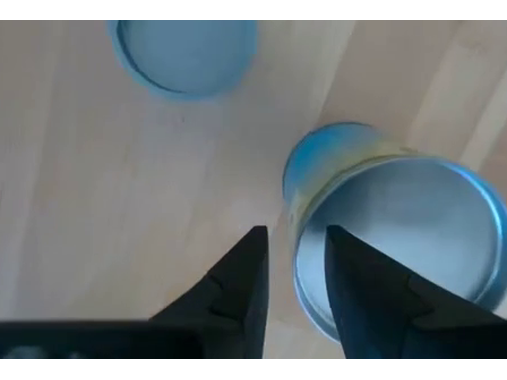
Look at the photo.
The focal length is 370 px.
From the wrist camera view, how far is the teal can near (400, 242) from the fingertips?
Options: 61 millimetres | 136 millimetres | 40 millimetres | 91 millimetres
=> 40 millimetres
